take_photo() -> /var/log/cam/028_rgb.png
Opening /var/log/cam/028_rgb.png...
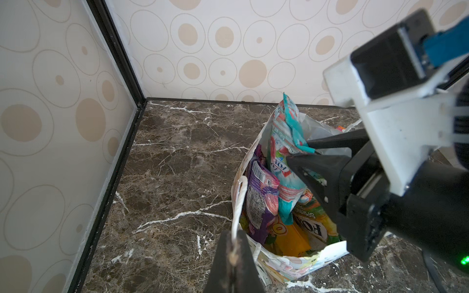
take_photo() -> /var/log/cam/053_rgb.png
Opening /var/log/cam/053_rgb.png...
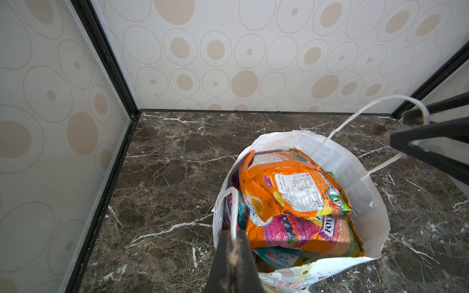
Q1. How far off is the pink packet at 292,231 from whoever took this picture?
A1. About 202 mm

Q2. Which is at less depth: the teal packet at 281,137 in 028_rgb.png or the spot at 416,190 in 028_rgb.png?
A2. The spot at 416,190 in 028_rgb.png

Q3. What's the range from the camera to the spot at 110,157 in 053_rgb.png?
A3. About 539 mm

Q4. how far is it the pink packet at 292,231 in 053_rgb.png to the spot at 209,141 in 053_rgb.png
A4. About 419 mm

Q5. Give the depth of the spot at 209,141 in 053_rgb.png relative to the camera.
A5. About 575 mm

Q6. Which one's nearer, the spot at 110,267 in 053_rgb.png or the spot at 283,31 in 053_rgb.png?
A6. The spot at 110,267 in 053_rgb.png

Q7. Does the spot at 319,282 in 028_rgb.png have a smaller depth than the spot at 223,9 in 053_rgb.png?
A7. Yep

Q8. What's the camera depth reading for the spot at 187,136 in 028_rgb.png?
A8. About 549 mm

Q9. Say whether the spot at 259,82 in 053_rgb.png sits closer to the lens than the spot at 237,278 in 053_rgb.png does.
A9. Nope

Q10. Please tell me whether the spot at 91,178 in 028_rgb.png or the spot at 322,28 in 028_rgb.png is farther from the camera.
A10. The spot at 322,28 in 028_rgb.png

